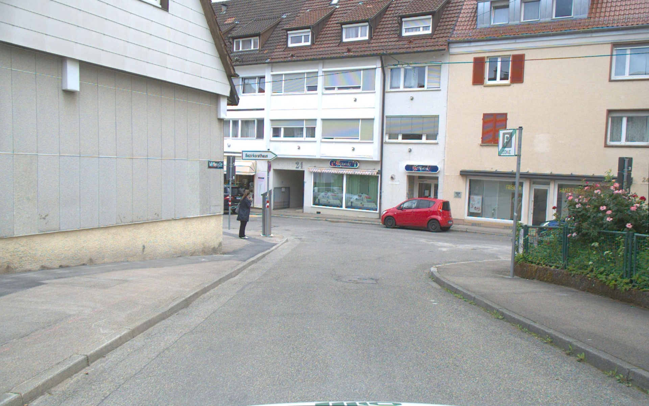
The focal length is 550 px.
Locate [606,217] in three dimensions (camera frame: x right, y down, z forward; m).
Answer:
(4.69, 0.29, 9.24)

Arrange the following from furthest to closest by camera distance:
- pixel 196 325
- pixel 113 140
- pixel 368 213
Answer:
pixel 368 213
pixel 113 140
pixel 196 325

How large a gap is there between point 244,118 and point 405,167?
12.1 meters

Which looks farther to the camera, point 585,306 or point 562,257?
point 562,257

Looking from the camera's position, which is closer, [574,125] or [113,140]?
[113,140]

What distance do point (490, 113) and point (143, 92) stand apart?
2133 cm

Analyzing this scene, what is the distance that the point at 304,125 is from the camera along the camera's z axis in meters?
34.2

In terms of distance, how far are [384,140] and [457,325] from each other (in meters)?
25.1

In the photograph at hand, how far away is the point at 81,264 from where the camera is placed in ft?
32.5

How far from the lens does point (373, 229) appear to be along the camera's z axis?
2704 cm

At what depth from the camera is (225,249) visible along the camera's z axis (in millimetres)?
15791

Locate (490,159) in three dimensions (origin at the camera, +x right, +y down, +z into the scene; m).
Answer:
(8.42, -2.02, 28.61)

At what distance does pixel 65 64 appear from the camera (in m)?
9.31

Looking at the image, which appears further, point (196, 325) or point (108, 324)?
point (196, 325)

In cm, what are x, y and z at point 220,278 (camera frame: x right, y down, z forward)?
(-202, 138, 1008)

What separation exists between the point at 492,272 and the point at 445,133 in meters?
17.6

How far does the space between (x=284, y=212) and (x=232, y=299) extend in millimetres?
27149

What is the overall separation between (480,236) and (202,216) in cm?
1598

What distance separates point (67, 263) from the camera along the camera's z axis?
9625 millimetres

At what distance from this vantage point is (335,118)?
108ft

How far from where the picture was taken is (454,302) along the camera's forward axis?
9132mm

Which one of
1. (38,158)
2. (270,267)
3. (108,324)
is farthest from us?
(270,267)

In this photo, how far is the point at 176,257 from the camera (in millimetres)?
12210
